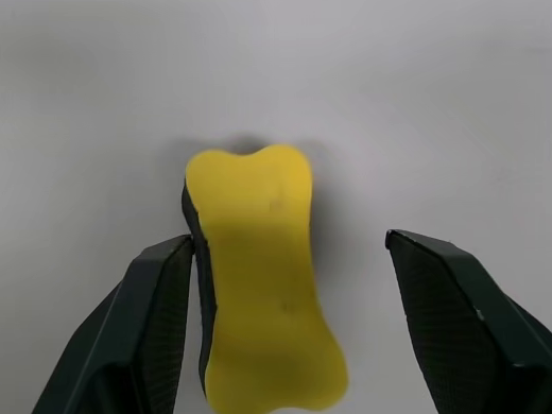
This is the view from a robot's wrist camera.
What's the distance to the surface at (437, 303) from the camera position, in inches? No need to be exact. 3 in
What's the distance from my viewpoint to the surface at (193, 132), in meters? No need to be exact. 0.14 m
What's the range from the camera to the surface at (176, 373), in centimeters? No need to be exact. 8 cm
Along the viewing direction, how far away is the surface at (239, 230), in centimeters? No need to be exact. 12 cm
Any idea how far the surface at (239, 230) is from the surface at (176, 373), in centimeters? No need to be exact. 5 cm
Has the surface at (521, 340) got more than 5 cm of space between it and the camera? Yes
